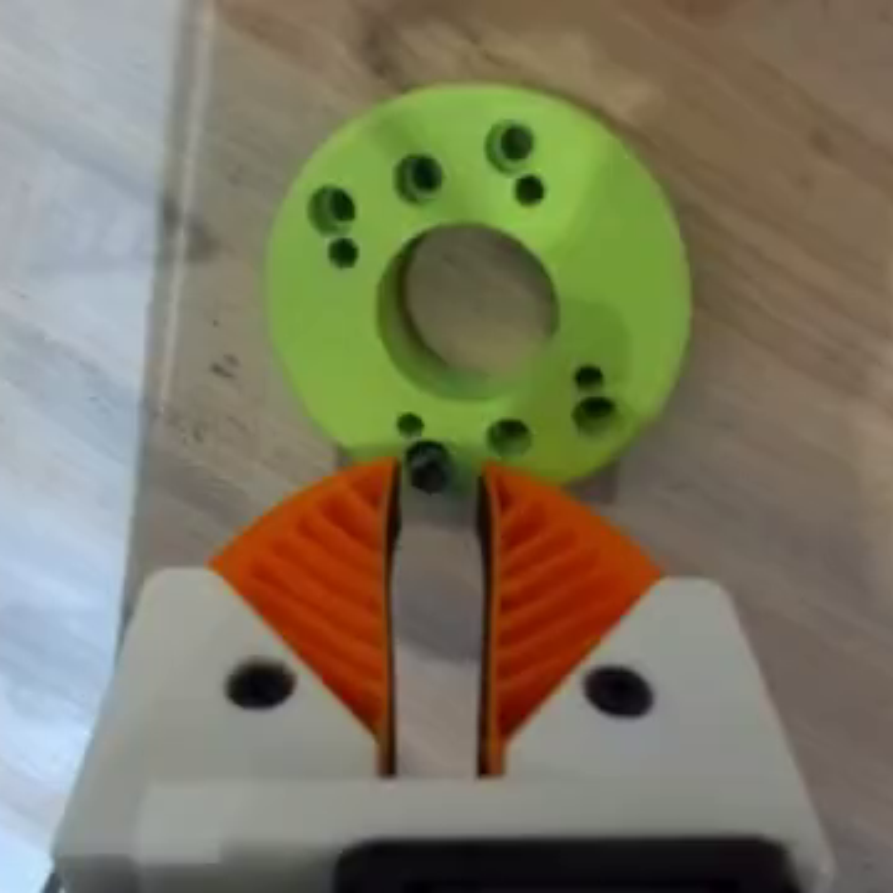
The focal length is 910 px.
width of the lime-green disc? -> The lime-green disc: about 9.0 centimeters.
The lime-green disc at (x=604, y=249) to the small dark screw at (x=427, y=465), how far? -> Estimated: 5.9 centimeters.
